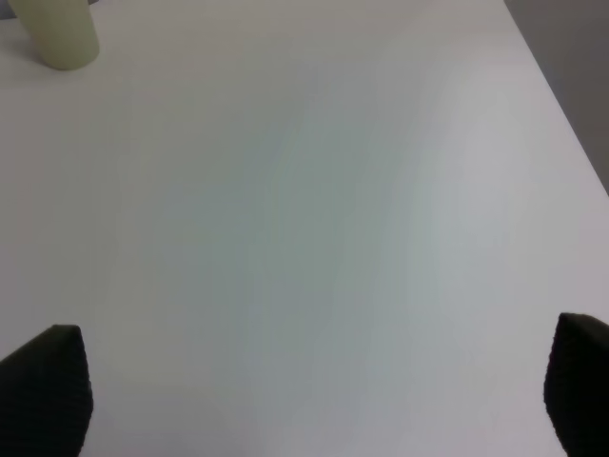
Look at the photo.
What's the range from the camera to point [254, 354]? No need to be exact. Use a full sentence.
Measured from the camera, point [254, 354] is 35 cm away.

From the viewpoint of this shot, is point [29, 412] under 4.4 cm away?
no

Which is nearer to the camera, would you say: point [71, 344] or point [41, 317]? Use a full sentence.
Out of point [71, 344] and point [41, 317], closest to the camera is point [71, 344].

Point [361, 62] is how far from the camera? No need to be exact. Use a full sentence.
From the lens, point [361, 62] is about 53 cm away.

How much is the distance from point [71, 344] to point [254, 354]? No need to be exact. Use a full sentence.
Point [71, 344] and point [254, 354] sit about 24 cm from each other.

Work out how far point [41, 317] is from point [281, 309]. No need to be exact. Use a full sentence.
The distance from point [41, 317] to point [281, 309] is 15 cm.

